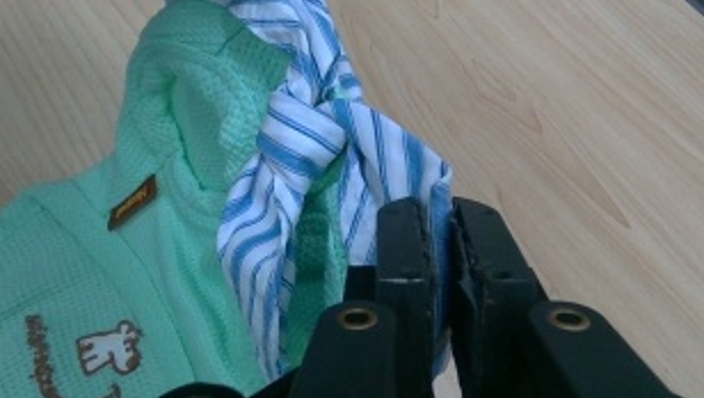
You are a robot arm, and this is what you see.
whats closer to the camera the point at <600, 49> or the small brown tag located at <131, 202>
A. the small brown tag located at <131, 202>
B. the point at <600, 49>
A
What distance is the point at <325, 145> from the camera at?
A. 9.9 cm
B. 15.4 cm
A
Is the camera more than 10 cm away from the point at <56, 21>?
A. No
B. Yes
B
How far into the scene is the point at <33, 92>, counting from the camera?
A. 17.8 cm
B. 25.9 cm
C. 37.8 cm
B
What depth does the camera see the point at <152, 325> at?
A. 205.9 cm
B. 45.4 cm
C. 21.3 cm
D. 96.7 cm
C
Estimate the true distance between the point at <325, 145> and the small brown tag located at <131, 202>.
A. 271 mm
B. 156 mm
B
